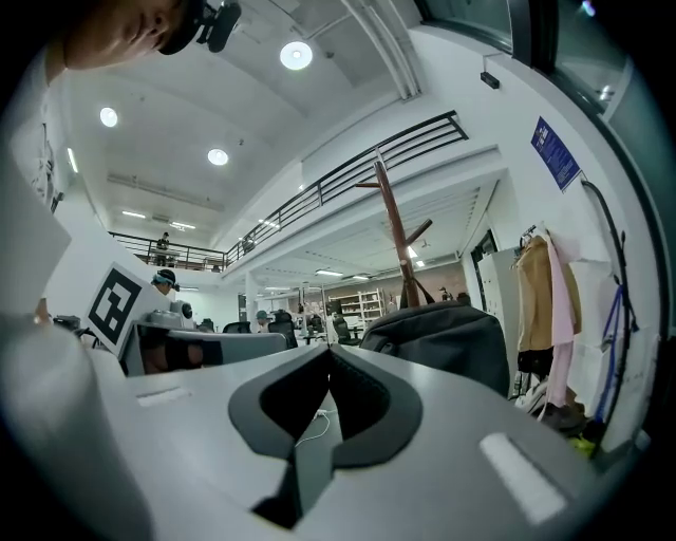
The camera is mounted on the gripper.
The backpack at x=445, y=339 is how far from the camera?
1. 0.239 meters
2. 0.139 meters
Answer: 1. 0.239 meters
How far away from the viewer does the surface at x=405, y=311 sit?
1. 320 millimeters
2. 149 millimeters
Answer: 1. 320 millimeters
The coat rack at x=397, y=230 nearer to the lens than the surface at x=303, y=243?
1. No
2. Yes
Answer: 2. Yes
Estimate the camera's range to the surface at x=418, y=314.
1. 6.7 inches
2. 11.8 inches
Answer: 2. 11.8 inches
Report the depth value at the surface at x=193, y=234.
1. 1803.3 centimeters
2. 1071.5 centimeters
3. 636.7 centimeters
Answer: 3. 636.7 centimeters
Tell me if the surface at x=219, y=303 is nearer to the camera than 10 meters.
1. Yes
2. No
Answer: 1. Yes
